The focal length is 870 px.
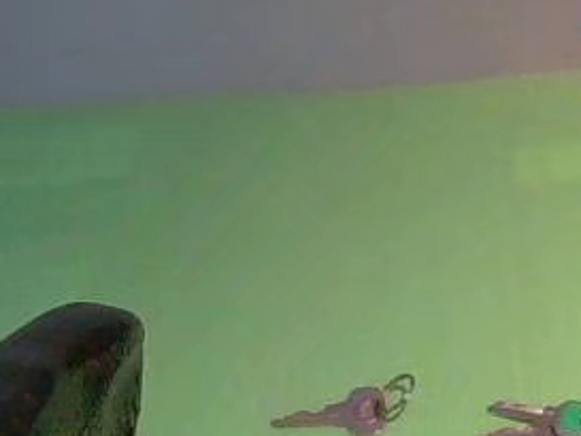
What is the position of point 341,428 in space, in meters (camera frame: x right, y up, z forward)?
(0.023, -0.092, 0.369)

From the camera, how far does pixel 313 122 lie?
583 mm

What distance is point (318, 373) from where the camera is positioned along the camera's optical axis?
0.40 metres

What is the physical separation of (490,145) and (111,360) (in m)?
0.47

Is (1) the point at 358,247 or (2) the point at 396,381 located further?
(1) the point at 358,247

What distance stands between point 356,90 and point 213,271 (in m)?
0.20

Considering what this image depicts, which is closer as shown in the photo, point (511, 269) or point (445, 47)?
point (511, 269)

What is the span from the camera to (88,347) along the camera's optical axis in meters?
0.09

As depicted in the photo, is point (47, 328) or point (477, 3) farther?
point (477, 3)

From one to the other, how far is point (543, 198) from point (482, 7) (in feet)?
0.52

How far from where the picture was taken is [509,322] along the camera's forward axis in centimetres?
40.6

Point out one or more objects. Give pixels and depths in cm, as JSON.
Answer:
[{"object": "keys", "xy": [360, 405], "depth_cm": 37.8}]

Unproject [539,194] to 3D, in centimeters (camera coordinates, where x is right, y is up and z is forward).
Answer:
(14.2, 1.3, 48.6)

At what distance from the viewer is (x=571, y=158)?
1.675 ft

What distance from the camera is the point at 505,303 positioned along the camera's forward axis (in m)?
0.42

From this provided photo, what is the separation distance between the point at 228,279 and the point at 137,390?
0.36 metres

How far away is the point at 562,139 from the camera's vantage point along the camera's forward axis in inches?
20.72

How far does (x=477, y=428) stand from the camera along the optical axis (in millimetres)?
358
